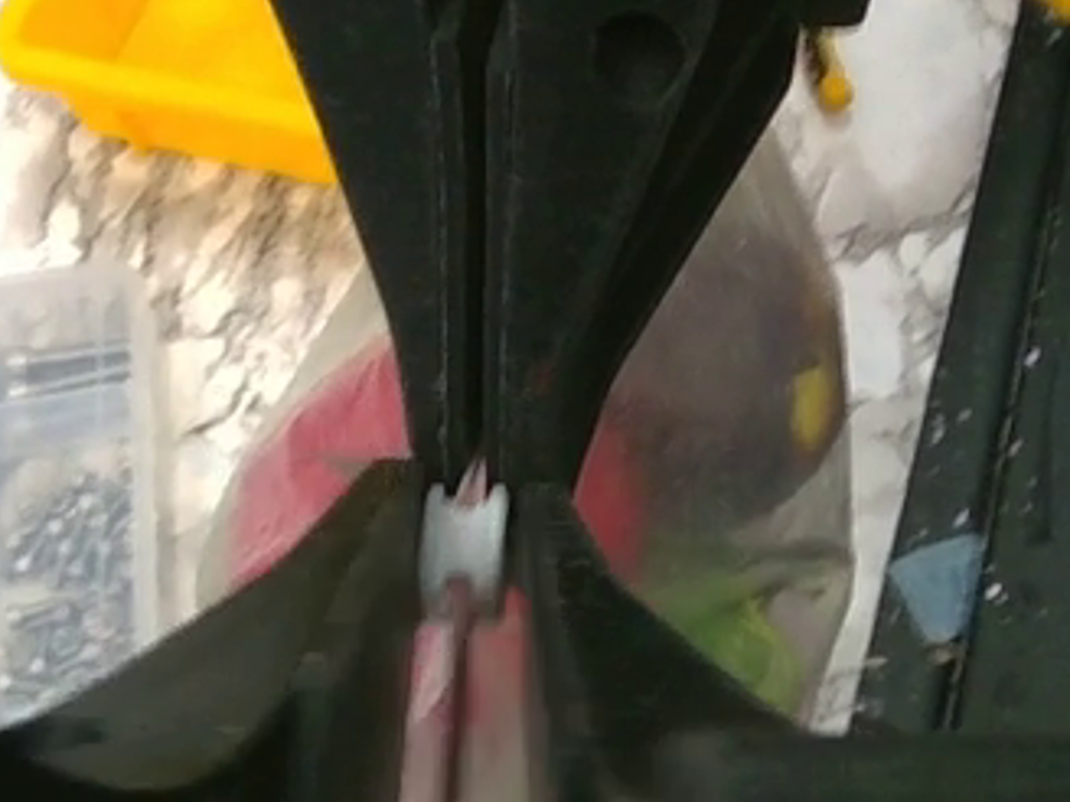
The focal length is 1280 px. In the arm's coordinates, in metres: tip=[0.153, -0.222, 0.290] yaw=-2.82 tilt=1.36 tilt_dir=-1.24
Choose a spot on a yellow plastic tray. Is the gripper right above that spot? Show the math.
Yellow plastic tray: at (138, 14)
Where the gripper would land: (459, 515)
Error right in the image ≈ -0.170 m
Error up in the image ≈ 0.326 m
Image right, in the arm's axes = (cos(yaw), sin(yaw)) = (cos(-2.82), sin(-2.82)) = (-0.949, -0.316)
Image up, in the arm's axes = (-sin(yaw), cos(yaw)) = (0.316, -0.949)
Move = error right × image right + error up × image up = -0.170 × (-0.949, -0.316) + 0.326 × (0.316, -0.949) = (0.264, -0.256) m
Goal = tip + move = (0.153, -0.222) + (0.264, -0.256) = (0.417, -0.478) m
Distance to move = √(0.264² + (-0.256)²) = 0.368 m
Lined up (within 0.02 m)? 0.368 ≥ 0.02, so no
